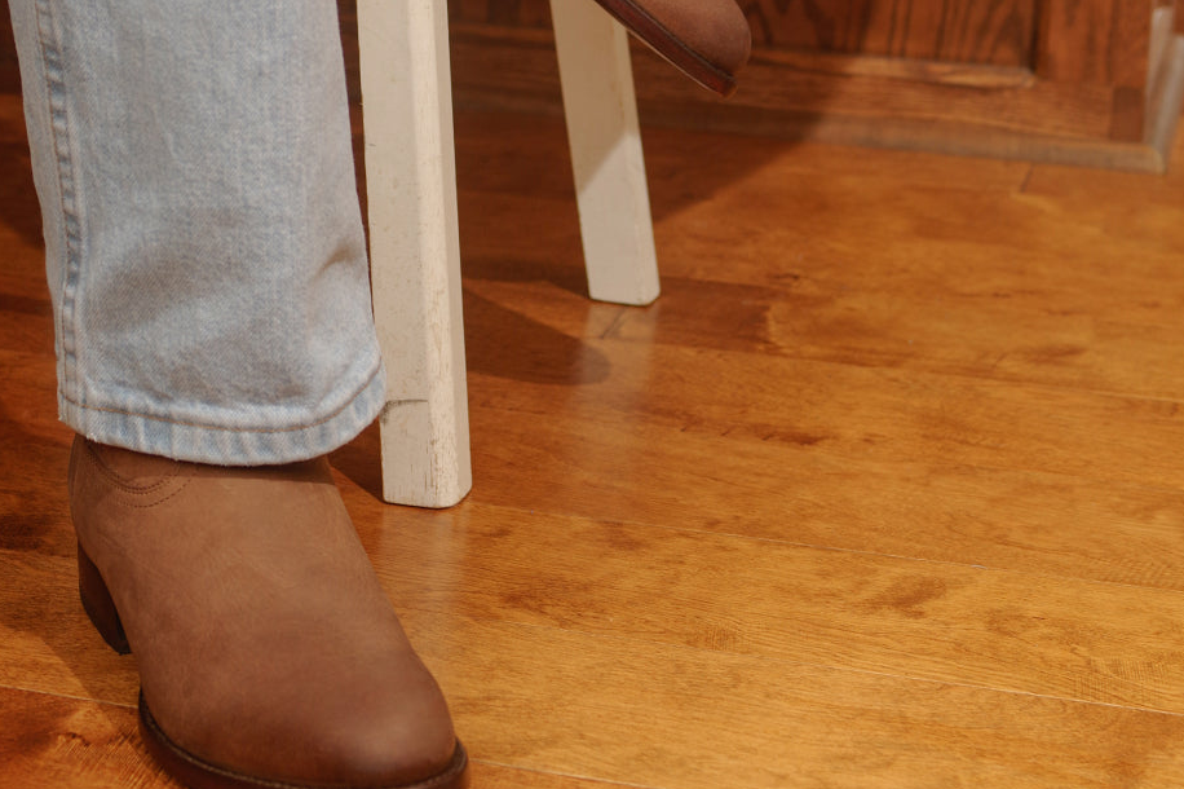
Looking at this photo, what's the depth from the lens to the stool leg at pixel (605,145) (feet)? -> 4.7
